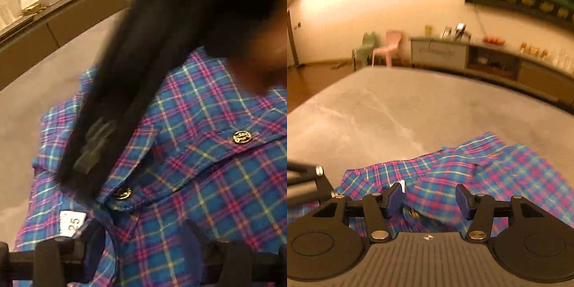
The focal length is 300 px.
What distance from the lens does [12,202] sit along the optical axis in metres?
0.265

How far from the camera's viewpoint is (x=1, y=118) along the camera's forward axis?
0.420m

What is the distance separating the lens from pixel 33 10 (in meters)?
1.586

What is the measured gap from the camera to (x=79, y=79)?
42.5 cm

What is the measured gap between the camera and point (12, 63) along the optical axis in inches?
55.12

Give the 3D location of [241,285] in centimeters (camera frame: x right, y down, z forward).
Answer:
(2.6, 3.7, 7.1)

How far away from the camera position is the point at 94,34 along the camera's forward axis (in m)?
0.585

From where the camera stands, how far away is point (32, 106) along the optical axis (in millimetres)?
412

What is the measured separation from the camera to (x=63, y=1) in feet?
5.368

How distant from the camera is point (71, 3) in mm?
1570
